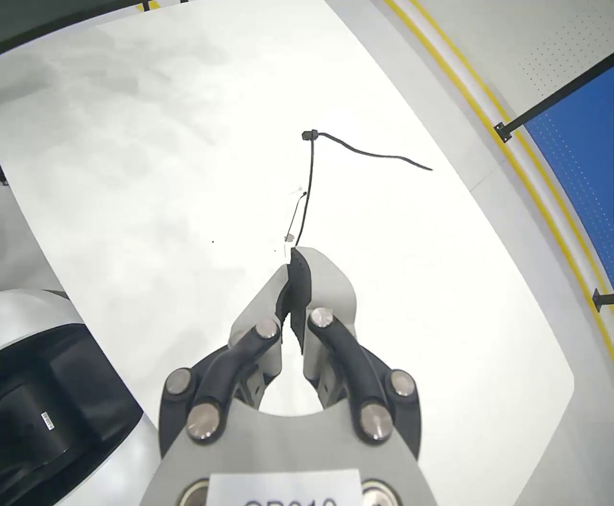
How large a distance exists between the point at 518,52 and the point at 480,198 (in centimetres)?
79.0

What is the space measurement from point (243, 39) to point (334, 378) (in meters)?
0.47

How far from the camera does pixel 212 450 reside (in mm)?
56

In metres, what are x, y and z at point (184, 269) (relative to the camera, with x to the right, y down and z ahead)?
(-0.133, 0.031, 0.264)

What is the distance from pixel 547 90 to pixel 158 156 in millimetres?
1895

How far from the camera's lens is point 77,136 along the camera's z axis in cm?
25.6

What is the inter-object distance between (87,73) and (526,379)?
2.631ft

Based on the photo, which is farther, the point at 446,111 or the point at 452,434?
the point at 446,111

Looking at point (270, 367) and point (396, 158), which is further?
point (396, 158)

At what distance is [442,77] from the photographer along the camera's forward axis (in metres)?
1.40

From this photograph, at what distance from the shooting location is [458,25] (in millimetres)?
1231

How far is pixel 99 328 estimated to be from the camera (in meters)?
0.23

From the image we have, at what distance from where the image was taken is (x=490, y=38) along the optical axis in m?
1.18

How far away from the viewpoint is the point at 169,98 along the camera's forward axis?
0.30m

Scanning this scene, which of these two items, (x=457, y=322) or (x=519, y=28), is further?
(x=519, y=28)

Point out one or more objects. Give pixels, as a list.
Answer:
- zip tie (312, 163)

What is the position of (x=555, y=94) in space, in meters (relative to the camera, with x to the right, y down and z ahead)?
(1.410, -0.822, 1.193)

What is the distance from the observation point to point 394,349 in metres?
0.32
